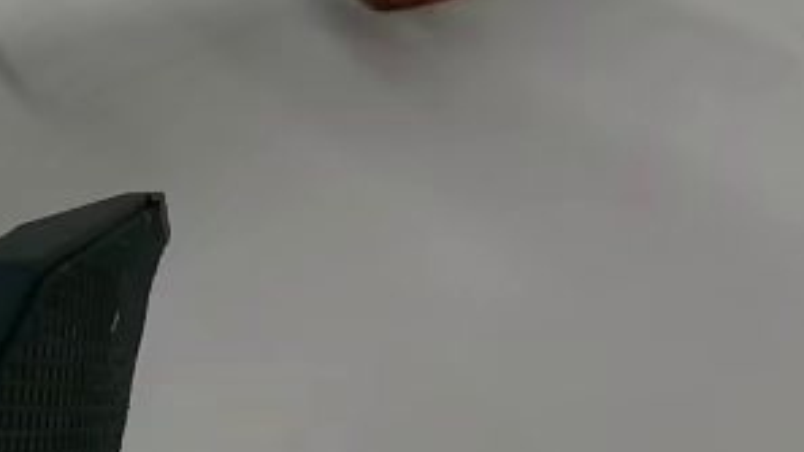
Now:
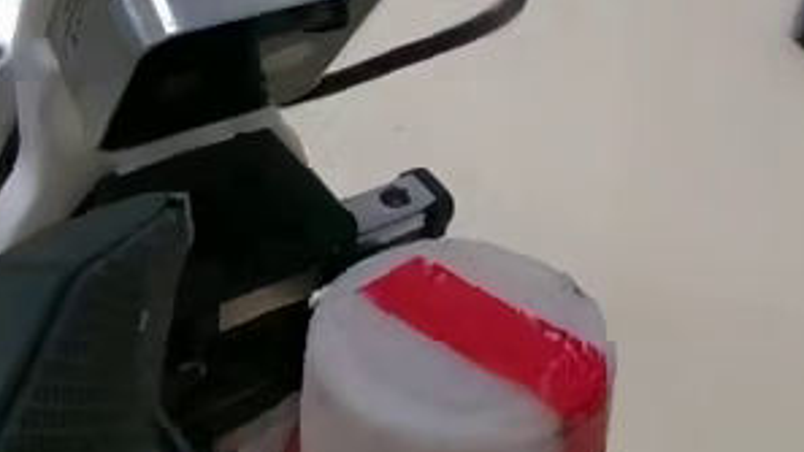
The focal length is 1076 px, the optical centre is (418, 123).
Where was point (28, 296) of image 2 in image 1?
on the gripper
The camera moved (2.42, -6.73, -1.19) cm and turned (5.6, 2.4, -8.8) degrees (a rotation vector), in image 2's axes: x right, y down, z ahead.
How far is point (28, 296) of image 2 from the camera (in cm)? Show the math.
Same point in image 1: it moves with the camera, so can't triangulate
Depth by eye ≈ 7.5 cm
